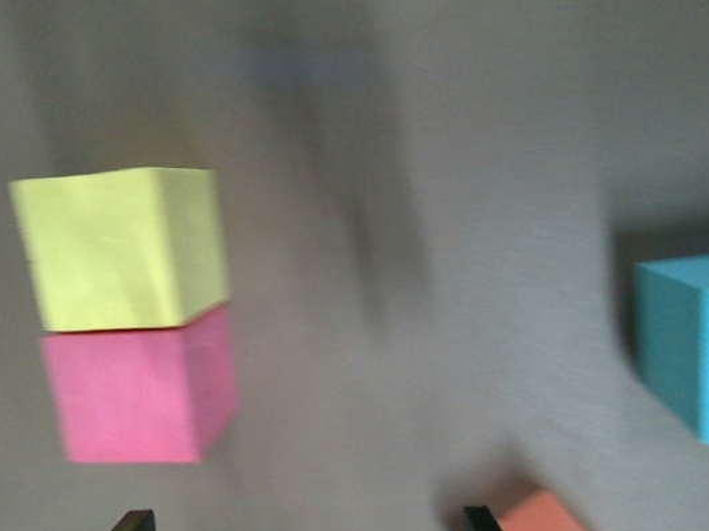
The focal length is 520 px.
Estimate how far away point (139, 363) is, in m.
0.214
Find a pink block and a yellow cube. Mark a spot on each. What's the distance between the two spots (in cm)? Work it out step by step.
Pink block: at (143, 395), depth ≈ 21.8 cm
Yellow cube: at (124, 248), depth ≈ 20.4 cm
Gap across the image ≈ 6.0 cm
Depth gap = 21.8 - 20.4 = 1.4 cm
Straight-line distance = √(gap across the image² + depth gap²) = √(6.0² + 1.4²) = 6.2 cm
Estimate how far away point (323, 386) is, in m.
0.271
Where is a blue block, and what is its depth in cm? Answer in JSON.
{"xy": [705, 305], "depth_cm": 18.0}
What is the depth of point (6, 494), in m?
0.320
